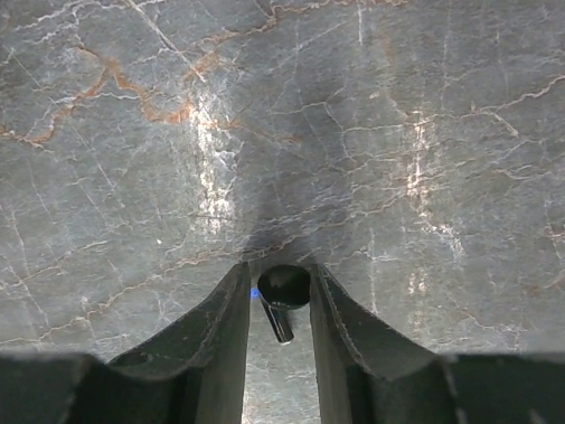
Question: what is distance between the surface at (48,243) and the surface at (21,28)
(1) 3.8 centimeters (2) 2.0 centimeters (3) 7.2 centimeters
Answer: (3) 7.2 centimeters

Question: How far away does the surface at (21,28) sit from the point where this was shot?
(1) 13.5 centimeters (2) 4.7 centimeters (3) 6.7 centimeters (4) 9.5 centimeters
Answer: (1) 13.5 centimeters

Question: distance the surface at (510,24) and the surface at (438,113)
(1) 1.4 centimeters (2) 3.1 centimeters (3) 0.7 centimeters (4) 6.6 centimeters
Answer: (2) 3.1 centimeters

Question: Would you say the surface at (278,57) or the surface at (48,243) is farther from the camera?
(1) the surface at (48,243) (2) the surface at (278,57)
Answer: (1) the surface at (48,243)

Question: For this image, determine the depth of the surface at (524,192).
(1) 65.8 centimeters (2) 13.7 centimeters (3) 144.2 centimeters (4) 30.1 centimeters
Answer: (2) 13.7 centimeters

